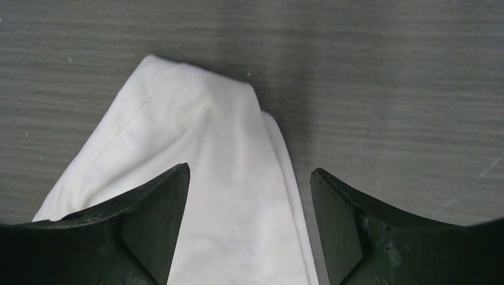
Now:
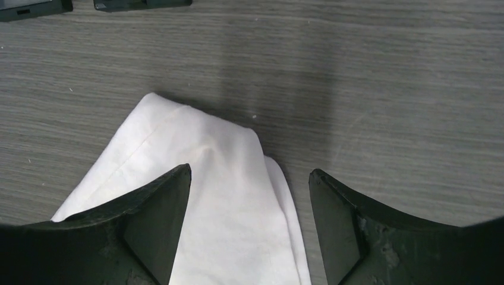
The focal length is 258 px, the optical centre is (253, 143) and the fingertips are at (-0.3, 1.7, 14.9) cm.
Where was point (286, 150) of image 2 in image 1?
[281, 104]
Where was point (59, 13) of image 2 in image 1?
out of view
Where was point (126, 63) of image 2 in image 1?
[125, 30]
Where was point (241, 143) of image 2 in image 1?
[239, 99]
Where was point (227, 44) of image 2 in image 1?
[222, 7]
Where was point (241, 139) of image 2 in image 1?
[238, 95]
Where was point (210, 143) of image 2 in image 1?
[208, 100]
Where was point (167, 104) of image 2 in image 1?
[166, 63]
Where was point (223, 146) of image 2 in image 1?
[222, 103]
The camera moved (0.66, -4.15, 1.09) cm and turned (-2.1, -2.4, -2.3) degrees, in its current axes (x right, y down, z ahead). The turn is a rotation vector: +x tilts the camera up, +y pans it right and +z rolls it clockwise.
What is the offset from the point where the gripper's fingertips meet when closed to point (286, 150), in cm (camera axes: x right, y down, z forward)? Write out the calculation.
Same point in image 1: (281, 104)
Lens distortion: small
With the camera's turn undone = (281, 104) rotated by (2.1, 2.4, 2.3) degrees = (294, 95)
Shift in y = 95 − 150 = -55 px
Pixels from centre = 95 − 143 = -48 px
Depth = (focal length × move down − pixels from centre × move ahead) / shift = (258 × (-4.15) − (-48) × 1.09) / (-55) = (-1070.7 − (-52.32)) / (-55) = -1018.38 / (-55) = 18.5 cm
Right of the camera = (x − centre x) × depth / focal length = (286 − 253) × 18.5 / 258 = 2.4 cm
Down from the camera = (y − centre y) × depth / focal length = (150 − 143) × 18.5 / 258 = 0.5 cm
Offset = (right, down, depth) − fingertips = (2.4, 0.5, 18.5) − (-0.3, 1.7, 14.9) = (2.7, -1.2, 3.6) cm
Would the fingertips close on that exact spot? no
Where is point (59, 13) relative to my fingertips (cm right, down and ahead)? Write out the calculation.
Same point in image 1: out of view, so can't triangulate
Depth by eye ≈ 19.5 cm
Right of the camera ≈ -14.9 cm
Down from the camera ≈ -10.0 cm
Offset = (right, down, depth) − fingertips = (-14.9, -10.0, 19.5) − (-0.3, 1.7, 14.9) = (-14.6, -11.7, 4.6) cm
Would the fingertips close on that exact spot? no
